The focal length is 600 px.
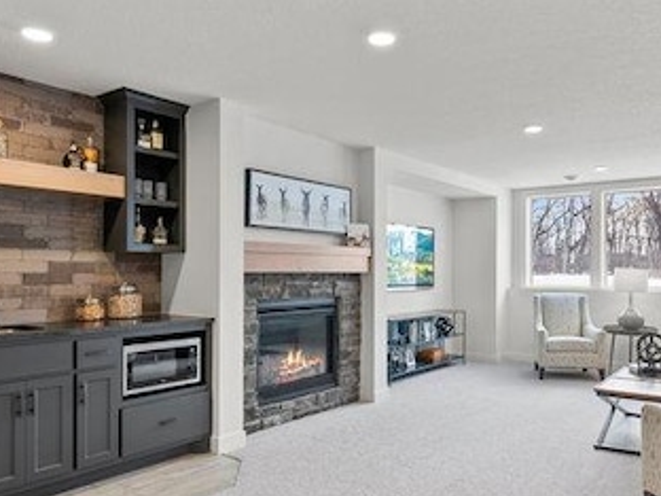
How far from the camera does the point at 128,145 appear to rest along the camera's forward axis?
13.5 ft

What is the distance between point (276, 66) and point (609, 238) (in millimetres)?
5711

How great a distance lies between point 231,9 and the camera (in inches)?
111

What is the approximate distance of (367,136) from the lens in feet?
17.4

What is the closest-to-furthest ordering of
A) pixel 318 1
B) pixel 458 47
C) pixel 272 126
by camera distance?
pixel 318 1
pixel 458 47
pixel 272 126

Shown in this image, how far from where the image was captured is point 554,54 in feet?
10.6

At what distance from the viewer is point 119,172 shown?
4141 mm

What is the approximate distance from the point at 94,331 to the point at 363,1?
2.30 metres

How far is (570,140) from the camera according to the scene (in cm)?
532

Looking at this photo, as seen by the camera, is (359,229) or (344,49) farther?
(359,229)

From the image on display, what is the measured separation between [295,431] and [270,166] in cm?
210

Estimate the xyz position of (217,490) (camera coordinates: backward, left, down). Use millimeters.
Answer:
(-3439, 646, 1401)

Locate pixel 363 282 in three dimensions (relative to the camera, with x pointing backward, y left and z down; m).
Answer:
(-5.70, -0.32, 0.34)

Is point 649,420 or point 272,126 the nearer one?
point 649,420

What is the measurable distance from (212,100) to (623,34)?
261cm

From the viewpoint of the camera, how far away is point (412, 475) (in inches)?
142

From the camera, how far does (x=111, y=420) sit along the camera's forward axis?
3600 mm

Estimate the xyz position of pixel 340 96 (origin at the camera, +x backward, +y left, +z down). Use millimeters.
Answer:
(-4121, -74, -1009)

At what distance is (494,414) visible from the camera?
5.10 metres

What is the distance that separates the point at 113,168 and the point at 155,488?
6.86 ft

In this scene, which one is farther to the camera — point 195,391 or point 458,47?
point 195,391

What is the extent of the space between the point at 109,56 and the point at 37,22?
0.48 meters

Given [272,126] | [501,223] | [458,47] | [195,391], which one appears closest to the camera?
[458,47]
